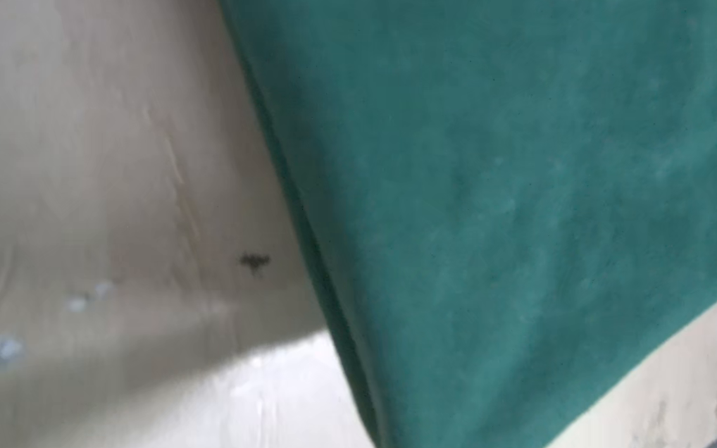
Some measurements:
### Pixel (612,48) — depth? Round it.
12 centimeters.

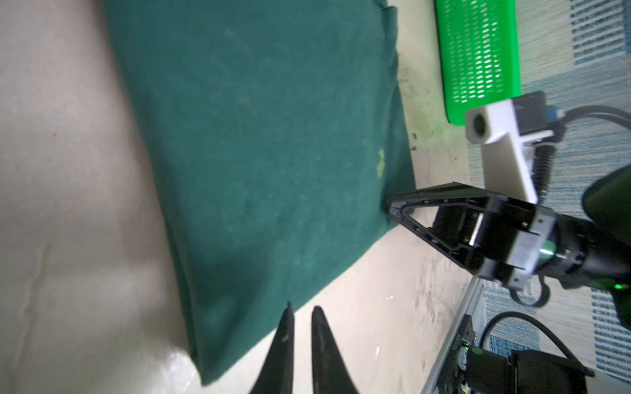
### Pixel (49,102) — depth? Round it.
8 centimeters.

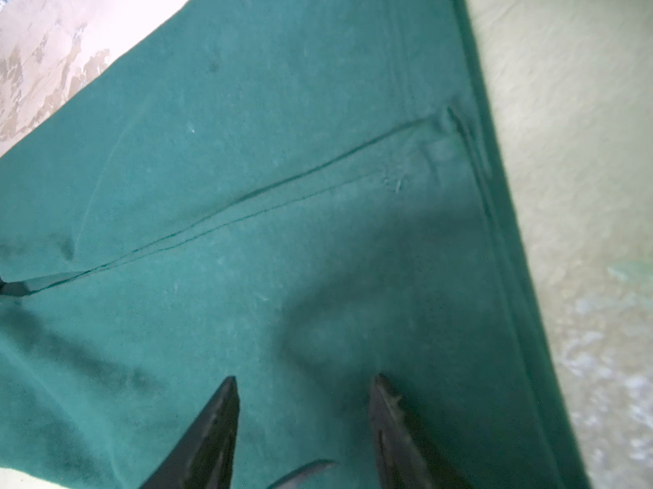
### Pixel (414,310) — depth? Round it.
9 centimeters.

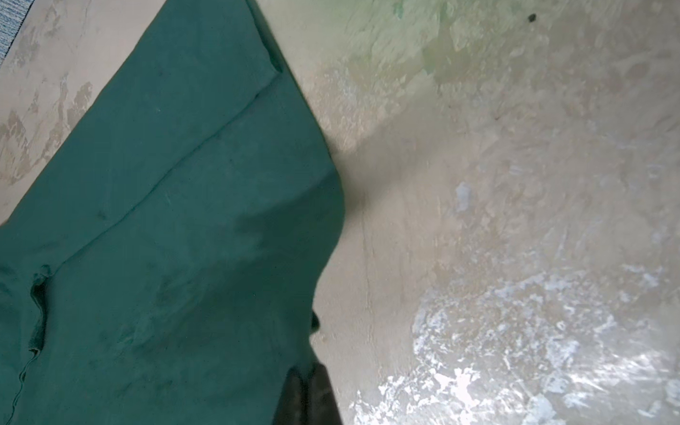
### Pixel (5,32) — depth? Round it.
42 centimeters.

